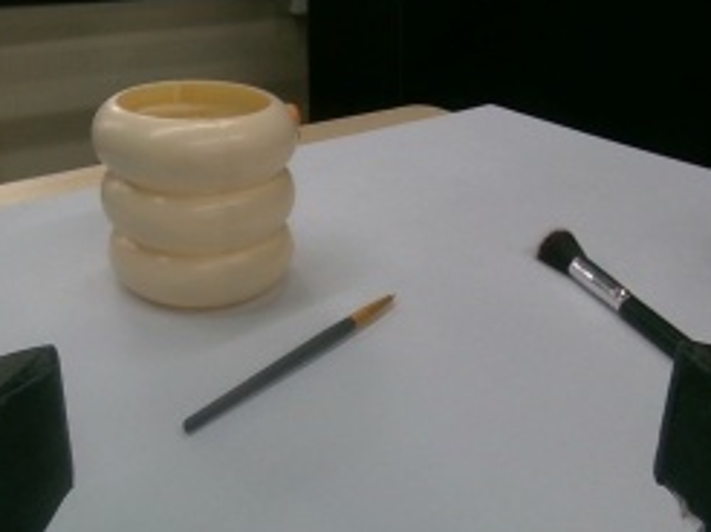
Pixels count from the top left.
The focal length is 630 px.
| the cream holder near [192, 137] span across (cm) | 9.6 |
